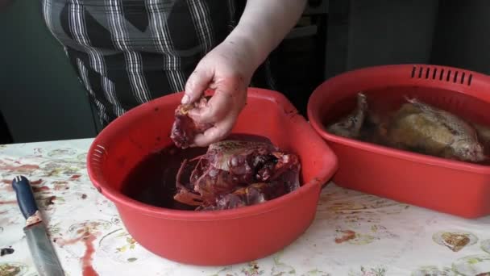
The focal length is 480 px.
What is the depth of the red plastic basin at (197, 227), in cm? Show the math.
Edge pixels: (87, 167), (336, 167)
Actual size ≈ 32.2 cm
Size in pixels = 336 − 87 = 249 px
Distance from the camera = focal length × actual size / size in pixels = 480 × 32.2 / 249 = 62.1 cm
